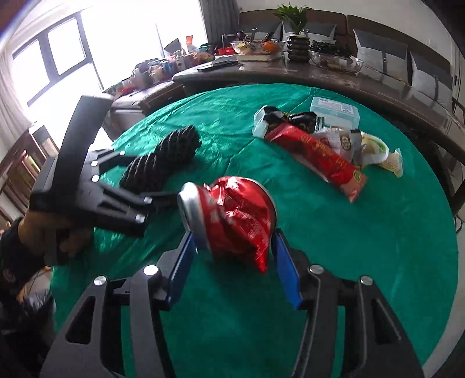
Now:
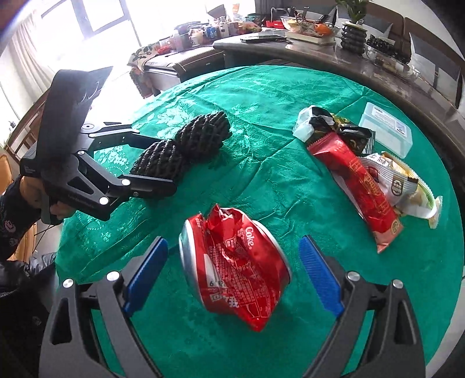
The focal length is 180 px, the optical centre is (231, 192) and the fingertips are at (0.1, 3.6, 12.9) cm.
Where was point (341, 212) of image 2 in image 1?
[307, 181]
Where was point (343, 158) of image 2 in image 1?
[295, 136]
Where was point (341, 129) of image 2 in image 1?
[291, 118]
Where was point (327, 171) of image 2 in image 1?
[287, 154]
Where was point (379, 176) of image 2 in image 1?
[330, 142]
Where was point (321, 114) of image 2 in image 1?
[272, 111]
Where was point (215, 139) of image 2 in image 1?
[189, 148]
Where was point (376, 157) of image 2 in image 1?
[324, 129]
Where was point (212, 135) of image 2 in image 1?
[186, 144]
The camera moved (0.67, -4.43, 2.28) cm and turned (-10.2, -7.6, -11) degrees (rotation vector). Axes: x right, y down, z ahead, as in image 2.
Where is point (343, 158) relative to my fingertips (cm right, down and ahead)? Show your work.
In image 1: (295, 136)
Lens distortion: large, but it has little effect on this depth
With the camera's turn undone = (295, 136) rotated by (10.2, 7.6, 11) degrees = (344, 112)
Disparity in y = 112 − 158 = -46 px
Pixels from centre = 112 − 192 = -80 px
Depth = (focal length × move down − pixels from centre × move ahead) ÷ disparity = (180 × (-4.43) − (-80) × 2.28) ÷ (-46) = (-797.4 − (-182.4)) ÷ (-46) = -615 ÷ (-46) = 13.4 cm
Right of the camera ≈ 9.8 cm
Down from the camera ≈ -3.0 cm
From the fingertips = (right, down, depth) − fingertips = (9.8, -3.0, 13.4) − (0.1, 3.6, 12.9) = (9.7, -6.6, 0.5) cm
Would the fingertips close on that exact spot? no
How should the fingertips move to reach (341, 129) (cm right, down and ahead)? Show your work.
In image 1: (291, 118)
Lens distortion: large, but it has little effect on this depth
With the camera's turn undone = (291, 118) rotated by (10.2, 7.6, 11) degrees = (345, 89)
Disparity in y = 89 − 129 = -40 px
Pixels from centre = 89 − 192 = -103 px
Depth = (focal length × move down − pixels from centre × move ahead) ÷ disparity = (180 × (-4.43) − (-103) × 2.28) ÷ (-40) = (-797.4 − (-234.84)) ÷ (-40) = -562.56 ÷ (-40) = 14.1 cm
Right of the camera ≈ 10.6 cm
Down from the camera ≈ -6.1 cm
From the fingertips = (right, down, depth) − fingertips = (10.6, -6.1, 14.1) − (0.1, 3.6, 12.9) = (10.5, -9.7, 1.2) cm
Would the fingertips close on that exact spot? no
